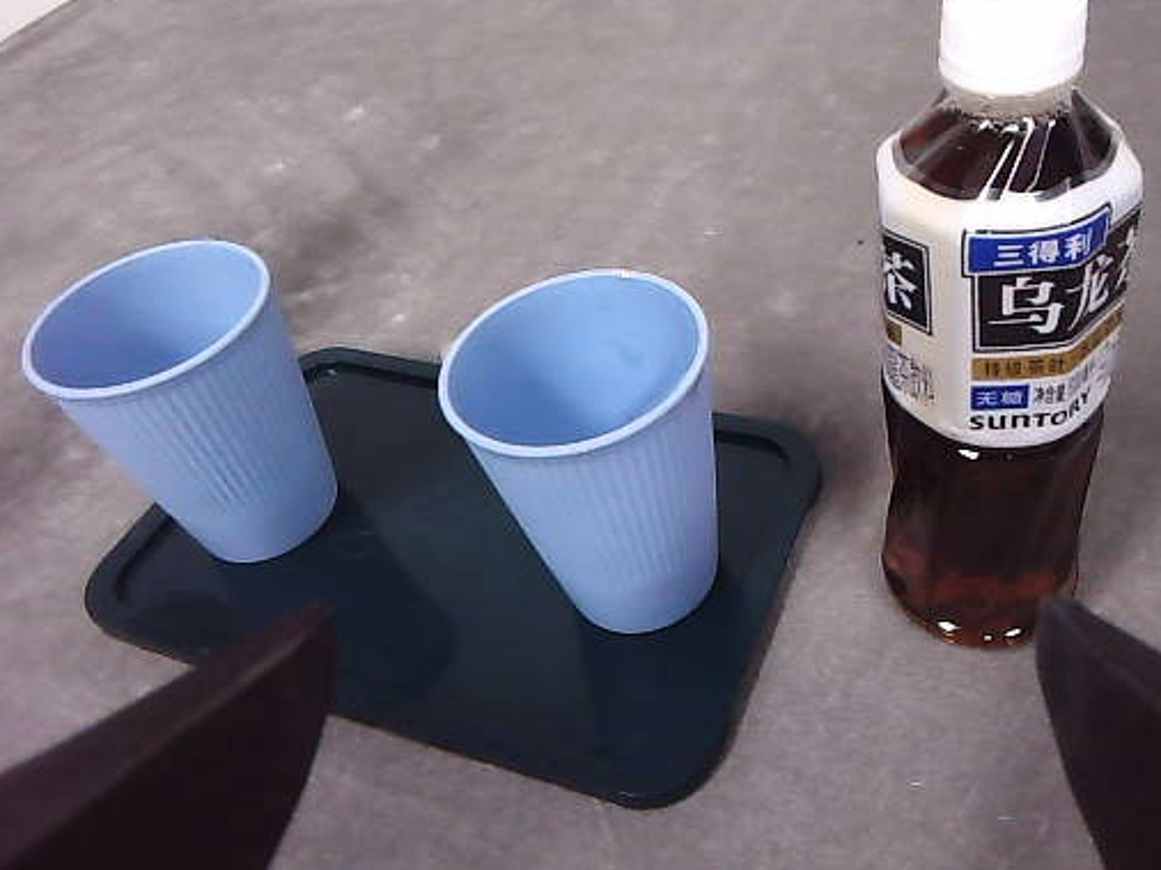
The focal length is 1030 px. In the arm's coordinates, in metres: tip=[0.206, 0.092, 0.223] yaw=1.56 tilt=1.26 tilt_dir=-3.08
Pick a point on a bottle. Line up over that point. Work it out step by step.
Bottle: at (1013, 187)
Where the gripper would land: below the image
Error right in the image ≈ 0.067 m
Error up in the image ≈ 0.128 m
Image right, in the arm's axes = (cos(yaw), sin(yaw)) = (cos(1.56), sin(1.56)) = (0.011, 1.000)
Image up, in the arm's axes = (-sin(yaw), cos(yaw)) = (-1.000, 0.011)
Move = error right × image right + error up × image up = 0.067 × (0.011, 1.000) + 0.128 × (-1.000, 0.011) = (-0.127, 0.068) m
New position = tip + move = (0.206, 0.092) + (-0.127, 0.068) = (0.079, 0.160) m
Distance to move = √((-0.127)² + 0.068²) = 0.144 m
Lined up before the move (within 0.02 m)? 0.144 ≥ 0.02, so no
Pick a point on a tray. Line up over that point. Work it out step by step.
Tray: at (471, 657)
Where the gripper would land: below the image
Error right in the image ≈ -0.116 m
Error up in the image ≈ 0.144 m
Image right, in the arm's axes = (cos(yaw), sin(yaw)) = (cos(1.56), sin(1.56)) = (0.011, 1.000)
Image up, in the arm's axes = (-sin(yaw), cos(yaw)) = (-1.000, 0.011)
Move = error right × image right + error up × image up = -0.116 × (0.011, 1.000) + 0.144 × (-1.000, 0.011) = (-0.145, -0.114) m
New position = tip + move = (0.206, 0.092) + (-0.145, -0.114) = (0.061, -0.022) m
Distance to move = √((-0.145)² + (-0.114)²) = 0.184 m
Lined up before the move (within 0.02 m)? 0.184 ≥ 0.02, so no
